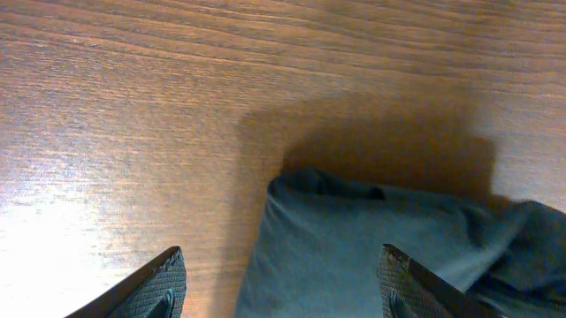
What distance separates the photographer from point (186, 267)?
209mm

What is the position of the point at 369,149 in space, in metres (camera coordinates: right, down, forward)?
(0.058, -0.007, 0.197)

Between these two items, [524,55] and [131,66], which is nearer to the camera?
[131,66]

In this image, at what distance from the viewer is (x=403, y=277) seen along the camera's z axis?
0.077m

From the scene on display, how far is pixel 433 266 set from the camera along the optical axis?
17.6cm

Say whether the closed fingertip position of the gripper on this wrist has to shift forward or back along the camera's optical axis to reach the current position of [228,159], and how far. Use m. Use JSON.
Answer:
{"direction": "forward", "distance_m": 0.085}

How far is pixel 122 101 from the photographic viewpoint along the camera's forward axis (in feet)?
0.507

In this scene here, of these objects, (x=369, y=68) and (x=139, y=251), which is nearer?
(x=369, y=68)

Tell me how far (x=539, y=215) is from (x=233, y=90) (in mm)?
214

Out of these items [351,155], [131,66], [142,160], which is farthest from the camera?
[351,155]

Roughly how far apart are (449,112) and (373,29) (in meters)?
0.083

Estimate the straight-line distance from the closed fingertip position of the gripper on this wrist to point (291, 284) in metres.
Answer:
0.095

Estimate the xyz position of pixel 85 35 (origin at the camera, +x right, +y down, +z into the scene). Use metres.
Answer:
(-0.097, -0.061, 0.139)

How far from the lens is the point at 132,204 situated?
18.1 cm

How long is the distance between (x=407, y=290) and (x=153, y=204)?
15.9 cm

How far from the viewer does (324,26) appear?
15.8cm

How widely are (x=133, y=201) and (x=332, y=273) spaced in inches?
5.20

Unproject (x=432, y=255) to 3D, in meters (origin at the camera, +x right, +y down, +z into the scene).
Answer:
(0.091, 0.059, 0.174)

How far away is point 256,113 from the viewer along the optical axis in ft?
0.562

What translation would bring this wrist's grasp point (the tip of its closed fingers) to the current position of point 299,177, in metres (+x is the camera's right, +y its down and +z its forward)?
(0.011, -0.022, 0.084)

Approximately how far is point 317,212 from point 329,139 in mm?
51

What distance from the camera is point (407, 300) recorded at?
0.076 metres

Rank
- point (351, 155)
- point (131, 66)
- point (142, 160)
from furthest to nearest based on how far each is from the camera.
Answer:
point (351, 155) > point (142, 160) > point (131, 66)

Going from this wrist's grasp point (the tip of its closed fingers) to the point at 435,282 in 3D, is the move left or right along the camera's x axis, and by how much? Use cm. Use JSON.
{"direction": "right", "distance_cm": 3.7}

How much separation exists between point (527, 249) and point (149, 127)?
0.252 meters

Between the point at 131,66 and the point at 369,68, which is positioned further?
the point at 369,68

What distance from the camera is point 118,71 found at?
5.84 inches
